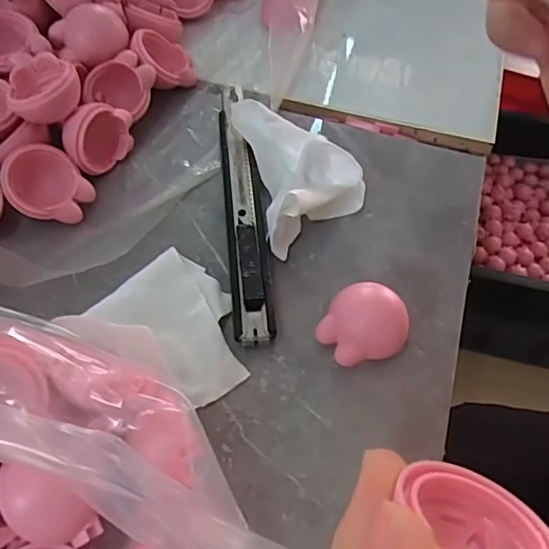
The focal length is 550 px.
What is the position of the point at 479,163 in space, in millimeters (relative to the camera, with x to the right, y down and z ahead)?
(96, -52, 256)

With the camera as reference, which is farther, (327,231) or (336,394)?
(327,231)

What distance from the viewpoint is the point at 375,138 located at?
26.0 cm

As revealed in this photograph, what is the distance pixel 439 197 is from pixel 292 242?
0.072 m

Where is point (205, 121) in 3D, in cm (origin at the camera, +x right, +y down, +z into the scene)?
(-3.3, -7.3, 26.1)

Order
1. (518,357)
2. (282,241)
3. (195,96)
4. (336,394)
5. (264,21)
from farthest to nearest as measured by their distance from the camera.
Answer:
1. (518,357)
2. (264,21)
3. (195,96)
4. (282,241)
5. (336,394)

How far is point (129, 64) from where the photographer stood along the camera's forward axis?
246mm

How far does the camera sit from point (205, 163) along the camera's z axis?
24.4 cm

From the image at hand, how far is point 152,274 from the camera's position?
0.672ft

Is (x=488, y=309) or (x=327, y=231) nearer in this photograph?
(x=327, y=231)

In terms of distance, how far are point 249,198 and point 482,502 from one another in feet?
0.498

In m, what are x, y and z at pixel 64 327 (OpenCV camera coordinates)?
(-0.068, 0.017, 0.177)

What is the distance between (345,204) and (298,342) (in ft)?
0.213

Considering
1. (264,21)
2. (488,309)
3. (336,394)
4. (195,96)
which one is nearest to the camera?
(336,394)

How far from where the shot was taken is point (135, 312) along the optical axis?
0.649 ft

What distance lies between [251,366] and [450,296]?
8.3cm

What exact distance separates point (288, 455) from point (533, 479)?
0.756 ft

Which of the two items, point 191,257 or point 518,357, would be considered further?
point 518,357

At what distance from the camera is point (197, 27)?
0.296 m

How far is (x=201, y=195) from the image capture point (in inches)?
9.35

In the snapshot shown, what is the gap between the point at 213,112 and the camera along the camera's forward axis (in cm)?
26.4

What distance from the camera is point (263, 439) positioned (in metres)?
0.183

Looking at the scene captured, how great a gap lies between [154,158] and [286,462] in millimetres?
145
